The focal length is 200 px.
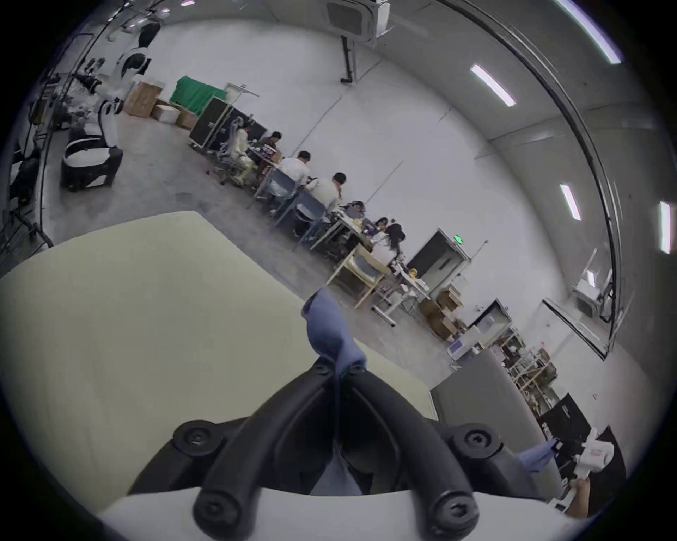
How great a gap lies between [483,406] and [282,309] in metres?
1.233

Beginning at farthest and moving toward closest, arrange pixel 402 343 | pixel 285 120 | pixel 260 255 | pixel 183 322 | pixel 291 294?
pixel 285 120
pixel 402 343
pixel 260 255
pixel 291 294
pixel 183 322

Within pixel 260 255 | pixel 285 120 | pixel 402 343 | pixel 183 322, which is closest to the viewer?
pixel 183 322

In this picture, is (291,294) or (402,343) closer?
(291,294)

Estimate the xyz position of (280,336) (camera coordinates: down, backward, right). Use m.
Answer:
(0.269, -0.776, -0.239)

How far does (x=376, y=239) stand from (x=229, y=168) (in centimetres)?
298.7

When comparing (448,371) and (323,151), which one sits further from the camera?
(323,151)

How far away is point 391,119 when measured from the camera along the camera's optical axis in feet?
14.287

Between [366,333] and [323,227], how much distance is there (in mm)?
1949

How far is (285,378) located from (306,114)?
6.200 metres

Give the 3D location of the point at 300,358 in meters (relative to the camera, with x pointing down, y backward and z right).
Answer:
(0.353, -0.750, -0.155)

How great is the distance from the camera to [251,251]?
80.49 inches

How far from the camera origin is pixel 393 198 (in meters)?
5.112

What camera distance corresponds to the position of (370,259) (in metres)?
2.486

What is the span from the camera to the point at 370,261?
8.165 ft

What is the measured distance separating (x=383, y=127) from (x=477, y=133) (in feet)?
9.790

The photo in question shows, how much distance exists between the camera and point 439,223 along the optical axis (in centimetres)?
519.5

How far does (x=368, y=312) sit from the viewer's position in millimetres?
2905

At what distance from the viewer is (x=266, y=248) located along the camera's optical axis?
91.37 inches

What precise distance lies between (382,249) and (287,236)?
4.948 ft

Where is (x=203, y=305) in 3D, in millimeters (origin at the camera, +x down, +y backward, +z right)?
(123, -616, -492)

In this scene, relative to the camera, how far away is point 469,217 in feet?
16.459

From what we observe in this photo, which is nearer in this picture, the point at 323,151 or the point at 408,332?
the point at 408,332
